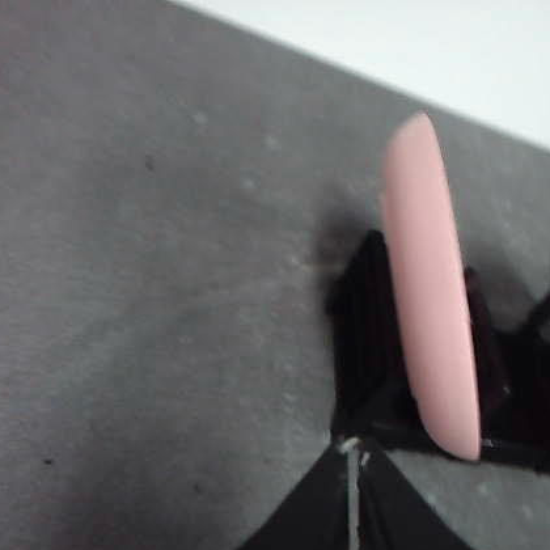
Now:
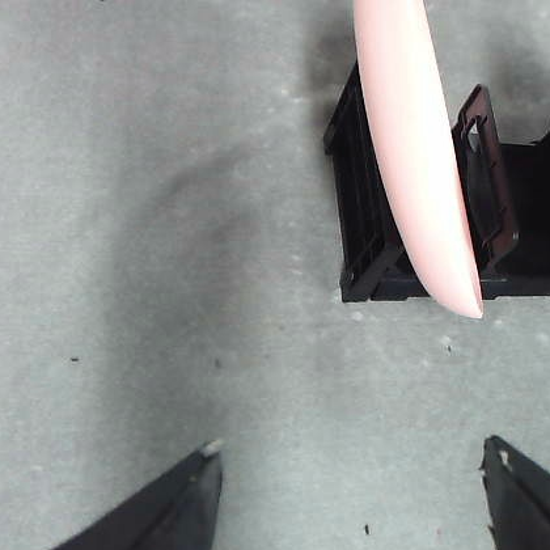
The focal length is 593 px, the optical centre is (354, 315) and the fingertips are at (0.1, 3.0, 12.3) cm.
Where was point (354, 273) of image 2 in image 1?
[348, 412]
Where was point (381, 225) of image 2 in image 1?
[384, 360]
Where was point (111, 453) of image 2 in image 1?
out of view
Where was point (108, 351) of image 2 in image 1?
[85, 459]
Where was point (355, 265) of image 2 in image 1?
[350, 405]
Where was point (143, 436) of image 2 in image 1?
out of view
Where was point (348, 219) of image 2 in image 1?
[345, 367]
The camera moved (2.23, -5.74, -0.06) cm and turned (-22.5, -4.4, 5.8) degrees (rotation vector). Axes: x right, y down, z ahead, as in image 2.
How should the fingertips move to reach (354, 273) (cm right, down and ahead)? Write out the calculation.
Match in image 1: (348, 412)
Lens distortion: small
With the camera's turn undone = (348, 412) rotated by (22.5, 4.4, -5.8) degrees = (392, 174)
Parallax in y = 174 - 273 = -99 px
Pixels from centre = 174 - 315 = -141 px
Depth = (focal length * move down - pixels from centre * move ahead) / parallax = (593 * (-5.74) - (-141) * (-0.06)) / (-99) = (-3403.82 - 8.46) / (-99) = -3412.28 / (-99) = 34.5 cm
Right of the camera = (x - centre x) * depth / focal length = (354 - 354) * 34.5 / 593 = 0.0 cm
Down from the camera = (y - centre y) * depth / focal length = (273 - 315) * 34.5 / 593 = -2.4 cm
From the fingertips = (right, down, depth) - fingertips = (0.0, -2.4, 34.5) - (0.1, 3.0, 12.3) = (-0.1, -5.4, 22.2) cm
Would closing now pinch that exact spot? no
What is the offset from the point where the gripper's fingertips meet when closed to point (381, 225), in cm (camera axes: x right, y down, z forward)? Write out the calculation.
Match in image 1: (384, 360)
Lens distortion: small
With the camera's turn undone = (384, 360) rotated by (22.5, 4.4, -5.8) degrees = (425, 114)
Parallax in y = 114 - 225 = -111 px
Pixels from centre = 114 - 315 = -201 px
Depth = (focal length * move down - pixels from centre * move ahead) / parallax = (593 * (-5.74) - (-201) * (-0.06)) / (-111) = (-3403.82 - 12.06) / (-111) = -3415.88 / (-111) = 30.8 cm
Right of the camera = (x - centre x) * depth / focal length = (381 - 354) * 30.8 / 593 = 1.4 cm
Down from the camera = (y - centre y) * depth / focal length = (225 - 315) * 30.8 / 593 = -4.7 cm
From the fingertips = (right, down, depth) - fingertips = (1.4, -4.7, 30.8) - (0.1, 3.0, 12.3) = (1.3, -7.7, 18.5) cm
Would closing now pinch that exact spot? no
